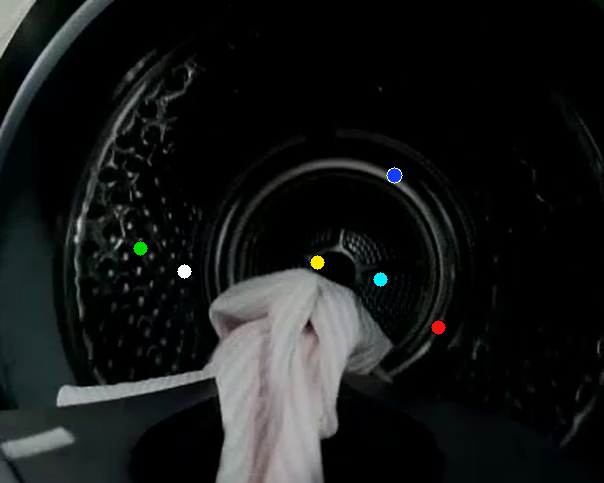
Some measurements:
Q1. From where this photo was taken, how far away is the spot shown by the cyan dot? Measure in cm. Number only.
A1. 45

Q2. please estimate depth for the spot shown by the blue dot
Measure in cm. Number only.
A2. 45

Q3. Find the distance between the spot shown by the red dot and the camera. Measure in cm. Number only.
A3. 41

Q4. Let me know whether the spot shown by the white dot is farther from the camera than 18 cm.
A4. yes

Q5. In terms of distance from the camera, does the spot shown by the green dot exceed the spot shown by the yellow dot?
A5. no

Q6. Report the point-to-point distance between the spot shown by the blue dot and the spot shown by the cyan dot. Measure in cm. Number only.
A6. 21

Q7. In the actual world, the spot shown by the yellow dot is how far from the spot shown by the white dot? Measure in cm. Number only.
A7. 27

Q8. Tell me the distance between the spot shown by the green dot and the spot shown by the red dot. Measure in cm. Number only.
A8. 53

